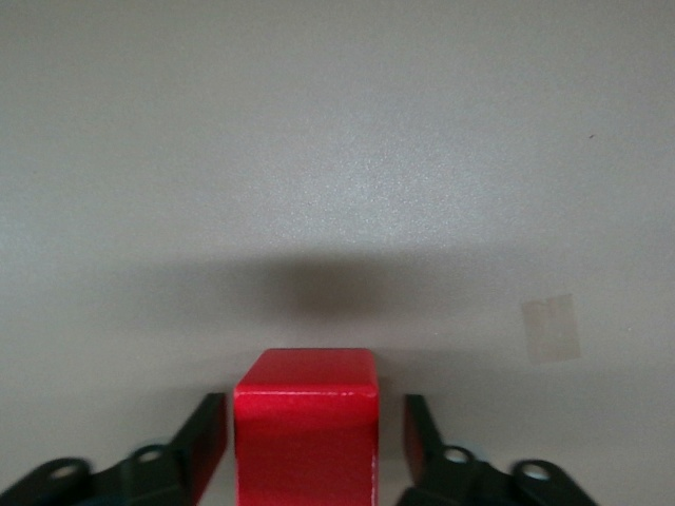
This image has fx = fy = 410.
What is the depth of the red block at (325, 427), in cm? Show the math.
Actual size ≈ 4.9 cm
Edge pixels: (235, 427), (377, 427)
Size in pixels = 377 - 235 = 142 px
Distance from the camera = focal length * actual size / size in pixels = 410 * 4.9 / 142 = 14.1 cm
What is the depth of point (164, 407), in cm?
19.3
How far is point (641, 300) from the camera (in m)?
0.185
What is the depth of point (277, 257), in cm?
18.8
